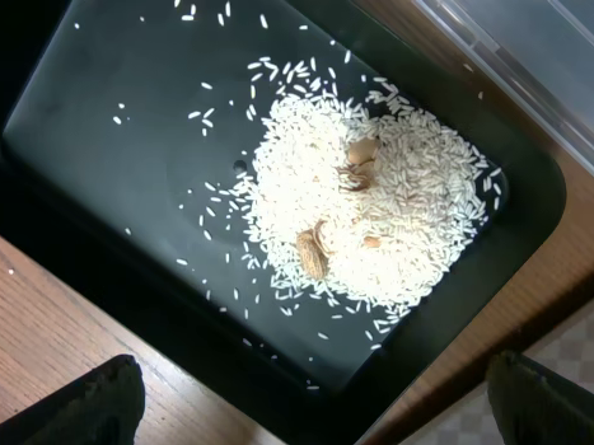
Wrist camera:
fingertip distance (the black tray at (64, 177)) = 21 centimeters
